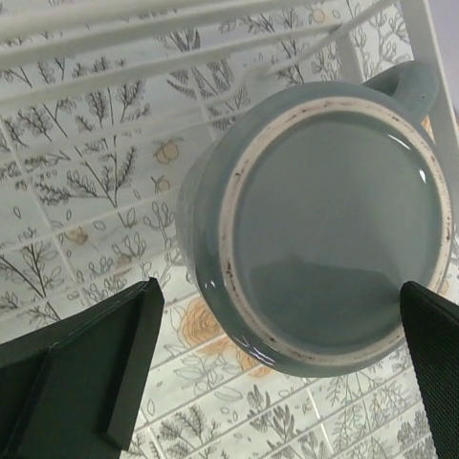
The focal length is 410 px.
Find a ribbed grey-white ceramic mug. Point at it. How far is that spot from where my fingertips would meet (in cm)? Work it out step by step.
Where the fingertips would meet: at (278, 285), depth ≈ 14.9 cm
Ribbed grey-white ceramic mug: at (314, 222), depth ≈ 13.0 cm
Ahead = object depth - fingertip depth = 13.0 - 14.9 = -1.9 cm
Right of the fingertips ≈ 1.2 cm
Down from the fingertips ≈ -2.2 cm
Straight-line distance = sqrt(ahead^2 + right^2 + down^2) = sqrt((-1.9)^2 + 1.2^2 + (-2.2)^2) = 3.1 cm
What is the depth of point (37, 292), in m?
0.218
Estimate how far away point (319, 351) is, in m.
0.131
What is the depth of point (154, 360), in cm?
24.6
